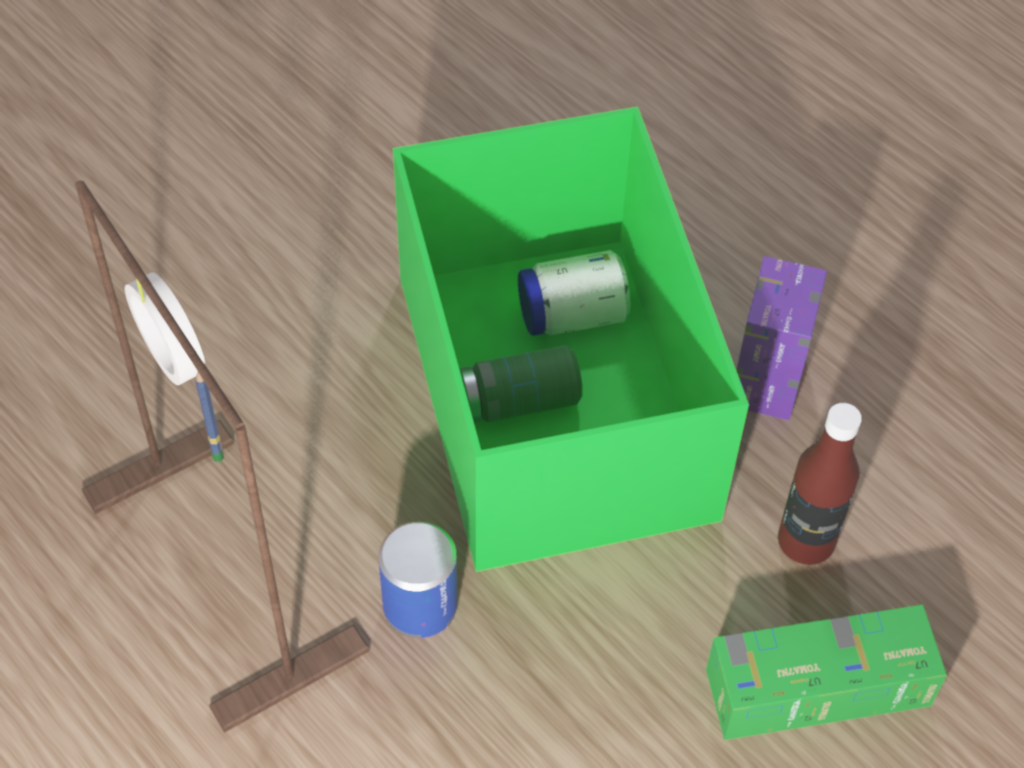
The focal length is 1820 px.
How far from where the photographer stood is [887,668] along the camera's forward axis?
1707mm

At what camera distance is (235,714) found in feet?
5.695

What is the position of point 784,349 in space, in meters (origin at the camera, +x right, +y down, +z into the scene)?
(0.276, -0.035, 1.846)

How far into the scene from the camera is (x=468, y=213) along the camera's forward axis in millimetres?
1967

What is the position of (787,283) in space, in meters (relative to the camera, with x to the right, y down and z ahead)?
(0.281, -0.102, 1.855)

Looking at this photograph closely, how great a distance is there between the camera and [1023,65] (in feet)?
7.355

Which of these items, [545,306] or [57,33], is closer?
[545,306]

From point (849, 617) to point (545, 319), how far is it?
0.461 m

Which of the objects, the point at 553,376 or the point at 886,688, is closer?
the point at 886,688

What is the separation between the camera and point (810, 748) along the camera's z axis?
5.706 ft

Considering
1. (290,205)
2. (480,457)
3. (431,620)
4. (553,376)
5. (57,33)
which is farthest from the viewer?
(57,33)

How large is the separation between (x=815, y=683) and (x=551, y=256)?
60.6cm

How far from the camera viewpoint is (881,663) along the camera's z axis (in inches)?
67.33

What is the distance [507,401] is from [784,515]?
308 mm

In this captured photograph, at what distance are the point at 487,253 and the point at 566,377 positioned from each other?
0.692 feet

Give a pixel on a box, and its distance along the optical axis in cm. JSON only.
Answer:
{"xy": [824, 671], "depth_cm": 170.5}

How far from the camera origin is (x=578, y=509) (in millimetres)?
1783

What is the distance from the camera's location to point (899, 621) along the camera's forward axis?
5.692 ft
